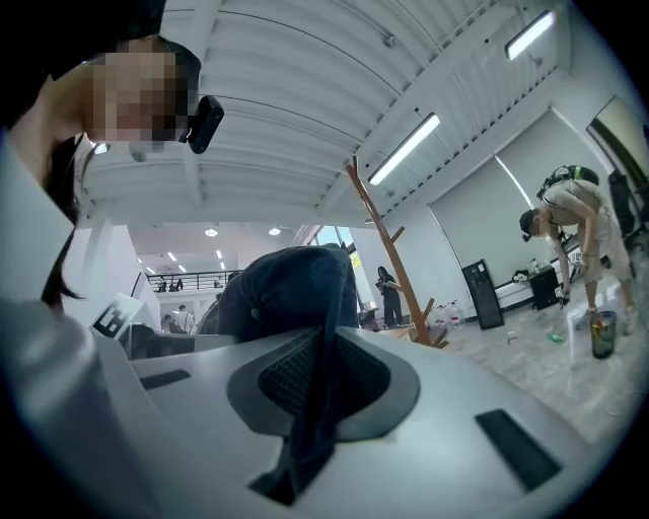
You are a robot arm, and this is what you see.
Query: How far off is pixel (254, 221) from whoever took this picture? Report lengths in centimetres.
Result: 234.2cm or so.
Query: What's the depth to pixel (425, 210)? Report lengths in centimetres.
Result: 299.1cm.
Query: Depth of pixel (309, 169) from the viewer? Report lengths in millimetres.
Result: 2002mm, roughly.
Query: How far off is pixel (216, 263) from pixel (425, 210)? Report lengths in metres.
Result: ~8.854m
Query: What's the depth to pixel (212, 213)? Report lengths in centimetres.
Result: Roughly 189.1cm from the viewpoint.
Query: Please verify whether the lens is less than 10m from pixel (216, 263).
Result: Yep
